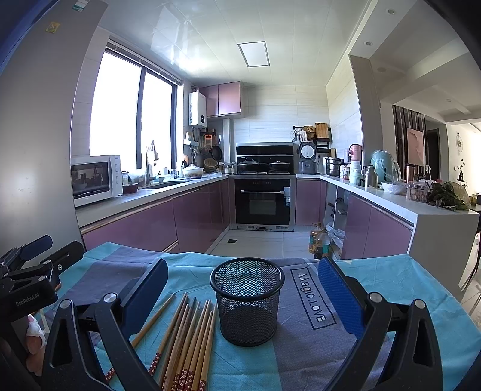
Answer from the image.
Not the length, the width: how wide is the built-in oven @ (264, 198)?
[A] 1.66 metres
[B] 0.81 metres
[B]
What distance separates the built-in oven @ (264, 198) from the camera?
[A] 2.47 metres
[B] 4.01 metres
[A]
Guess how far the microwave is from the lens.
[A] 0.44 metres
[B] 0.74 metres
[B]
